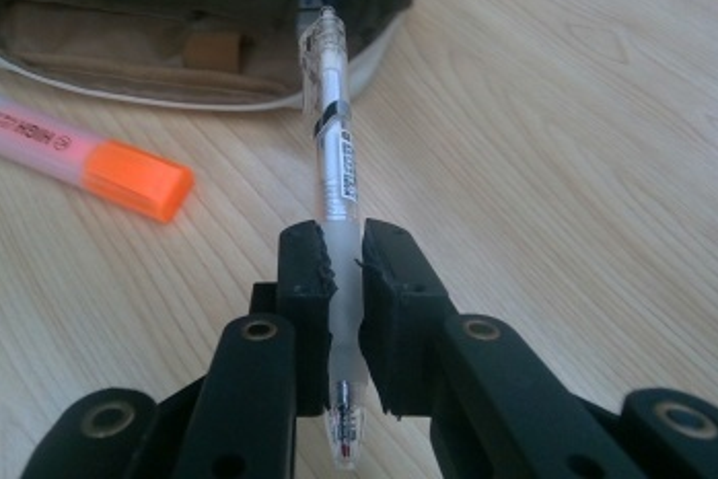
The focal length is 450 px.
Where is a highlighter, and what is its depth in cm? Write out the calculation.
Location: (95, 163)
Edge pixels: (60, 178), (80, 129)
Size in pixels = sqrt((80 - 60)^2 + (178 - 129)^2) = 53 px
Physical size ≈ 2.3 cm
Distance from the camera = focal length * physical size / size in pixels = 450 * 2.3 / 53 = 19.5 cm
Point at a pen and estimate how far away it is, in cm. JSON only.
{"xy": [321, 42], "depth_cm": 13.6}
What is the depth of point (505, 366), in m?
0.061
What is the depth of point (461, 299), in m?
0.158
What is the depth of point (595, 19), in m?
0.206
